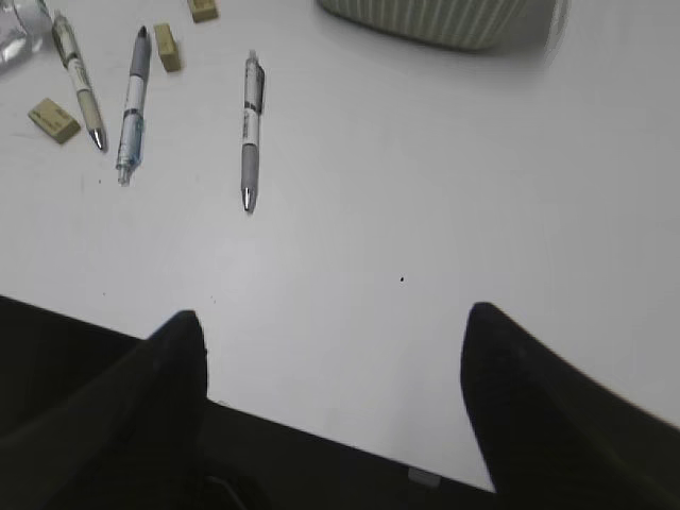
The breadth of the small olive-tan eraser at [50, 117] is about 2.1 centimetres.
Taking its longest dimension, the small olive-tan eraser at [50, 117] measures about 3.6 centimetres.
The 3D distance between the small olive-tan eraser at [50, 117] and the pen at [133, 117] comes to 6.1 centimetres.
